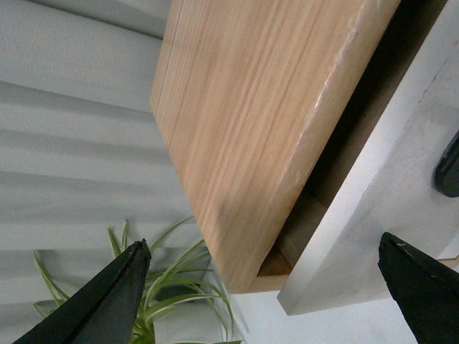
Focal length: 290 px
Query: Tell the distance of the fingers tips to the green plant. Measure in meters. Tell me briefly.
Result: About 0.424 m.
